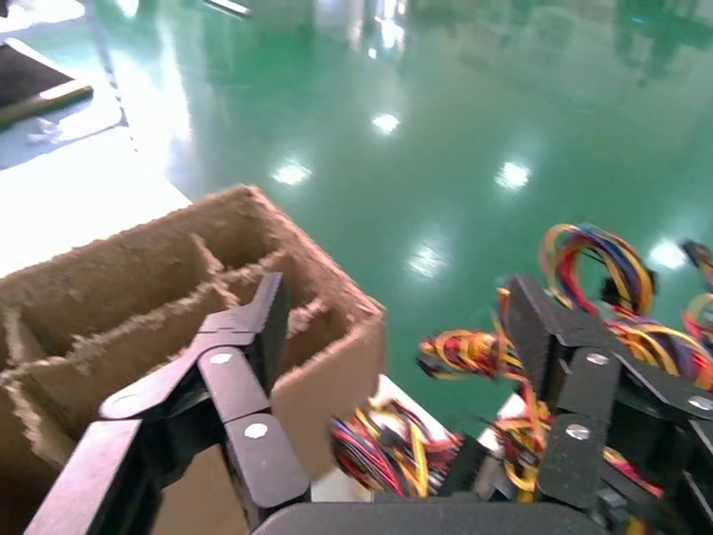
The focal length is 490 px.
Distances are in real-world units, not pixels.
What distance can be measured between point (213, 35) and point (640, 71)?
9.800 feet

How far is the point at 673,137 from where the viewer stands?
2.69 m

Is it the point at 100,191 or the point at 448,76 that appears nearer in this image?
the point at 100,191

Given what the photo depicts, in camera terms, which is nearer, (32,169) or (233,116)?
(32,169)

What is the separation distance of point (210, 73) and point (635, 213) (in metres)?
2.48

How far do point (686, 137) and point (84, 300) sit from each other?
3160mm

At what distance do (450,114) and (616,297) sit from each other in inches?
101.51

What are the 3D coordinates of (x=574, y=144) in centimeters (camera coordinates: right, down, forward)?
(117.6, -66.5, 259.4)

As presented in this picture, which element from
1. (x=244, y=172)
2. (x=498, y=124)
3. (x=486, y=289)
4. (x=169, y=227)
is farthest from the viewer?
(x=498, y=124)

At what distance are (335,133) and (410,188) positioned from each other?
1.929 feet

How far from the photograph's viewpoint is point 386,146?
2.49 m

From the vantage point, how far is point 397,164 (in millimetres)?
2380

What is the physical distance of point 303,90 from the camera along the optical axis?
2.87 metres

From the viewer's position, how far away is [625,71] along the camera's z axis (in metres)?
3.34

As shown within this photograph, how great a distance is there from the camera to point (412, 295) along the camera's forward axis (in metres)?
1.78

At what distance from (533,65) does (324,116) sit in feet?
5.42

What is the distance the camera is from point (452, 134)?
102.95 inches

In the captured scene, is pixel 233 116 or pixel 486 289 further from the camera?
pixel 233 116

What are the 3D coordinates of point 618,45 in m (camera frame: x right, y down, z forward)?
(2.035, -1.725, 3.713)

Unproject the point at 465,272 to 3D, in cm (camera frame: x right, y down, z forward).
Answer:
(42.1, 2.0, 187.5)

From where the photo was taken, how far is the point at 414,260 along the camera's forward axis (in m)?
1.91

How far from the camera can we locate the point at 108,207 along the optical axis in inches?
39.21

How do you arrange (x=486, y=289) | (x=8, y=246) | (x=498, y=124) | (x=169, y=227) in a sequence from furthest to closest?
(x=498, y=124) > (x=486, y=289) > (x=8, y=246) > (x=169, y=227)
